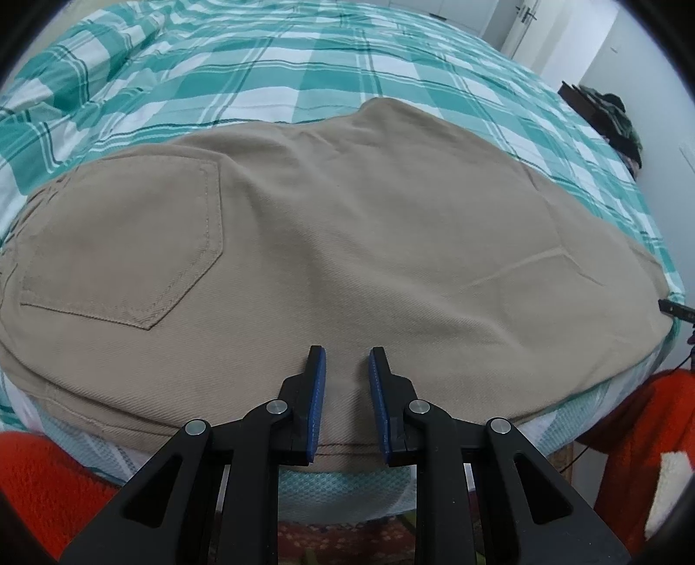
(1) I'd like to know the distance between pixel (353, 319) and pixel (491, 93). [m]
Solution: It comes to 0.519 m.
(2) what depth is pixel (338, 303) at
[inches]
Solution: Approximately 4.9 in.
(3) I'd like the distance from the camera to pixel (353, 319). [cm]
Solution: Looks like 12.3 cm.
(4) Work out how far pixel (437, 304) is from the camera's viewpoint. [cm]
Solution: 13.3 cm.
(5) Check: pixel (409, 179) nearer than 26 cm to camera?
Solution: yes
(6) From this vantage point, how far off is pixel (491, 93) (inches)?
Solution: The depth is 13.7 in.
